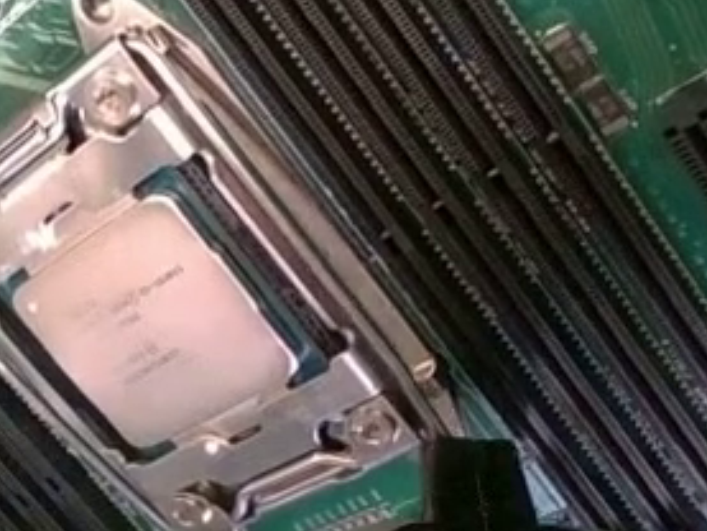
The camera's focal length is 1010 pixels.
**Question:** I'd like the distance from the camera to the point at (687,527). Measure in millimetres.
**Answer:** Around 166 mm.

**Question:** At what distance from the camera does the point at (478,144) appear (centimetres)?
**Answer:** It's about 14.6 cm away.

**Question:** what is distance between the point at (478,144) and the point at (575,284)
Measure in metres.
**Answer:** About 0.026 m, straight-line.

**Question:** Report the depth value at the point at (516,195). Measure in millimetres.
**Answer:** Roughly 145 mm from the viewpoint.

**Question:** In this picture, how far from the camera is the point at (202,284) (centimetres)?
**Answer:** Around 16.7 cm.

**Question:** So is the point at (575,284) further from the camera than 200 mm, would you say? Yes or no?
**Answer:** no

